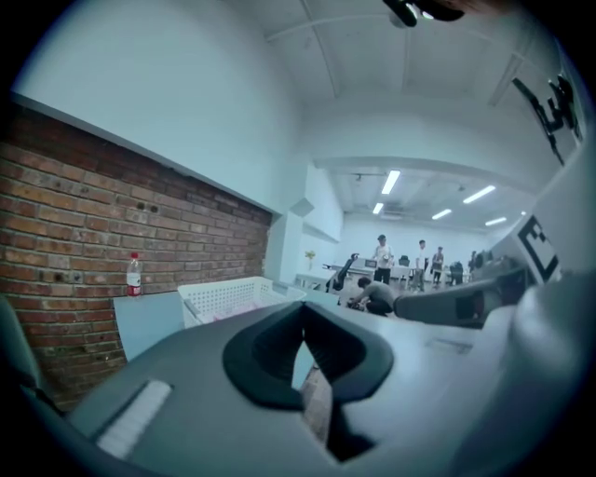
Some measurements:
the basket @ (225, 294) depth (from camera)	1.5 ft
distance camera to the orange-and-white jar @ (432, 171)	not found
